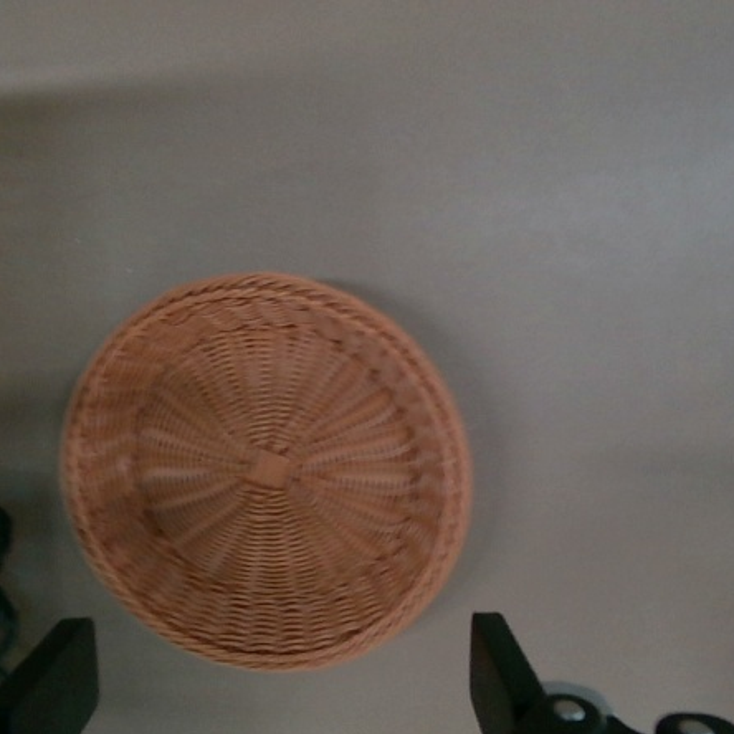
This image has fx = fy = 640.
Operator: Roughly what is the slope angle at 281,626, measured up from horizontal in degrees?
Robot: 57°
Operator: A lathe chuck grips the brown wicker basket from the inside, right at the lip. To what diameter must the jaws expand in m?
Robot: 0.27 meters
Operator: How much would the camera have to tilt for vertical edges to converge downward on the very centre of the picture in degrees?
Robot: 8°
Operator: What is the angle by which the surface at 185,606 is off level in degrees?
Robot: 57°
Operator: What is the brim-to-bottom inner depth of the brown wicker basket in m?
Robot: 0.04 meters
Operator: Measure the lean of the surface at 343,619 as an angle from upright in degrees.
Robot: 37°
